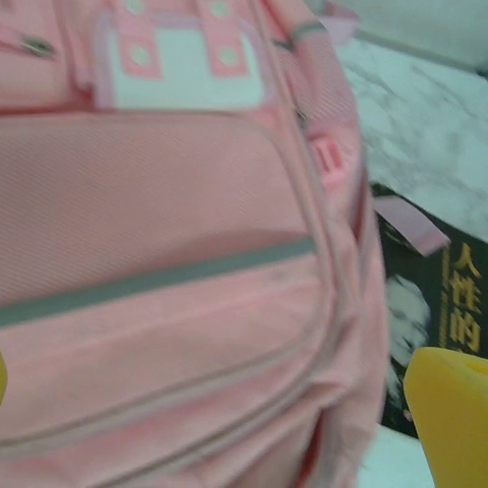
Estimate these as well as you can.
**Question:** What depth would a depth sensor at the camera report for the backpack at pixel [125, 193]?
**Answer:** Around 0.198 metres

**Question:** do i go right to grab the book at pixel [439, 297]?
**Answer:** Yes

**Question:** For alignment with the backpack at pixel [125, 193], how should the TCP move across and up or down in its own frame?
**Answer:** 0.041 metres left, then 0.007 metres up

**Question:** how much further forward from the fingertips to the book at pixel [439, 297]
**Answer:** Around 0.250 metres

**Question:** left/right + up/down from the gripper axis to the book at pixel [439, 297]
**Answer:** 0.221 metres right, then 0.139 metres down

